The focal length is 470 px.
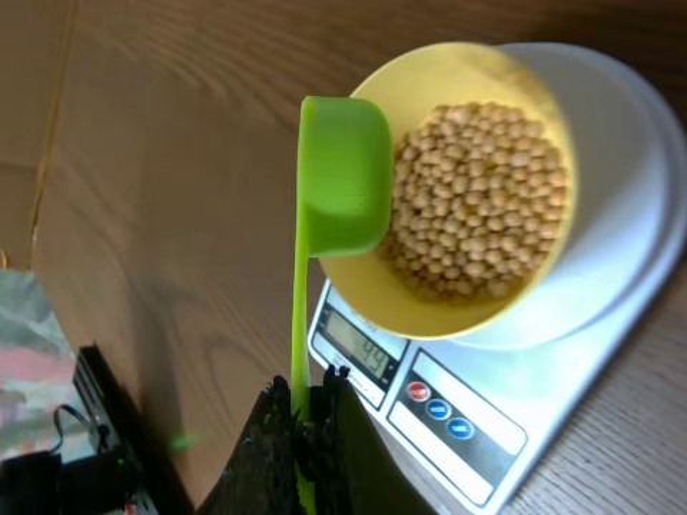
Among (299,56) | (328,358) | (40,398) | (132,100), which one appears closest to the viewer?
(328,358)

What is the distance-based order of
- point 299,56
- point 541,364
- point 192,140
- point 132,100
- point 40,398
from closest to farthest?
point 541,364 → point 299,56 → point 192,140 → point 132,100 → point 40,398

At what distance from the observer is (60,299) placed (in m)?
0.711

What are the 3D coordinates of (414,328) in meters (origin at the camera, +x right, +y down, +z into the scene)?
(0.029, 0.029, 0.198)

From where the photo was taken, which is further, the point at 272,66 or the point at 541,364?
the point at 272,66

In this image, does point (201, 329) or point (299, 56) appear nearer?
point (299, 56)

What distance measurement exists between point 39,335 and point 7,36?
1.965 feet

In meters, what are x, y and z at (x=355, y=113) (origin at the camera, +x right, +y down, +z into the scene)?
(0.003, -0.036, 0.117)

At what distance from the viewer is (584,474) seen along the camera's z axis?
0.751ft

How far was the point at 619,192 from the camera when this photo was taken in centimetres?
18.9

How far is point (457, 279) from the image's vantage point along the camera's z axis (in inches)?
8.71

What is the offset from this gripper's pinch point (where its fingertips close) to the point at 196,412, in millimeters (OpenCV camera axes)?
(-134, 119, 350)

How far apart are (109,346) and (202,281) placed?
24.0 centimetres

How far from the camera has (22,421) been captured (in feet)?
3.295

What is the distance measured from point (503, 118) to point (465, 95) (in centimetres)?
2.0

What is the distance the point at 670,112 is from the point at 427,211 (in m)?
0.099

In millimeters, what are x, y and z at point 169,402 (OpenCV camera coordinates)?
(-185, 155, 478)

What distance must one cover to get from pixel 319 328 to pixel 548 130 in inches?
7.22

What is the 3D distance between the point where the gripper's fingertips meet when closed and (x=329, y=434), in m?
0.026

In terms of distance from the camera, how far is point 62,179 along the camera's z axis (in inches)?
28.22

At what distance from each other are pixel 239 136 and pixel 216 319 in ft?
0.553

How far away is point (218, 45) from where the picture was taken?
0.431 metres

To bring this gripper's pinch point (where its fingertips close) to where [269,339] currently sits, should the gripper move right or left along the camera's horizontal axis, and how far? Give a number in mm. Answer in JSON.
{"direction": "left", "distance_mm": 50}

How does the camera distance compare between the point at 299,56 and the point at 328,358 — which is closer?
the point at 328,358

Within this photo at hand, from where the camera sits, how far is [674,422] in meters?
0.209

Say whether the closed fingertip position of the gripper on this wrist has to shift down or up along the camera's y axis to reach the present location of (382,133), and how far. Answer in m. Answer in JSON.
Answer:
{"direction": "up", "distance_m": 0.065}

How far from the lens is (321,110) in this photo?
11.5cm
